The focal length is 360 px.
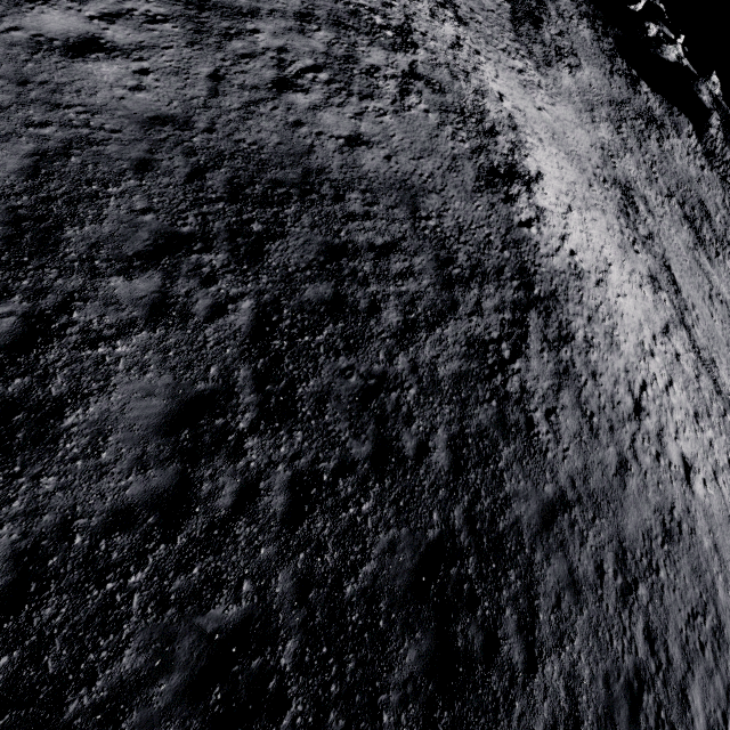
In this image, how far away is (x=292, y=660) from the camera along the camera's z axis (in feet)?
20.0

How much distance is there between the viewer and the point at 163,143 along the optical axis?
9.65 m

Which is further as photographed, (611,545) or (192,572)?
(611,545)

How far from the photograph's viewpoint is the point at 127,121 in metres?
9.43

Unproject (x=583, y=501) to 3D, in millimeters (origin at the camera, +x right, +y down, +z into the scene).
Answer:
(6321, 3944, 10562)

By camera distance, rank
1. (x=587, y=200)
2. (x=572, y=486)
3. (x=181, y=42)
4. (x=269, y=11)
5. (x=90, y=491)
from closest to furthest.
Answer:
1. (x=90, y=491)
2. (x=572, y=486)
3. (x=181, y=42)
4. (x=269, y=11)
5. (x=587, y=200)

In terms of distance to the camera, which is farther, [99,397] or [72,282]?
[72,282]

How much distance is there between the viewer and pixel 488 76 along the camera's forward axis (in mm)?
25531

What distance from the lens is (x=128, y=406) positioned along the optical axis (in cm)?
682

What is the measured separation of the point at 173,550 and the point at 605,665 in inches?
385

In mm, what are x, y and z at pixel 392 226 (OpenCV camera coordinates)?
(936, -4642, 12227)

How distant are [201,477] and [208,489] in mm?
267

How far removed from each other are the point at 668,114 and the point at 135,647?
81.2 meters

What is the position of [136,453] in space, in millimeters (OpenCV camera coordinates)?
(-4100, 1585, 6543)

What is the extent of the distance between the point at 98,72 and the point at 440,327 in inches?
454

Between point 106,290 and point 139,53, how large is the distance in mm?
8030

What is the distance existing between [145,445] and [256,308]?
3.80 metres

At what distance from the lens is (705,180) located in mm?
51531

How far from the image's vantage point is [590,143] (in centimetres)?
3519

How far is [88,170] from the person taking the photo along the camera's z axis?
844 cm

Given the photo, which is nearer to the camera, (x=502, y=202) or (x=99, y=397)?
(x=99, y=397)

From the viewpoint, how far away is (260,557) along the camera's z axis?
21.6 ft

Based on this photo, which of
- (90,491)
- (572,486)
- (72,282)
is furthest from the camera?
(572,486)
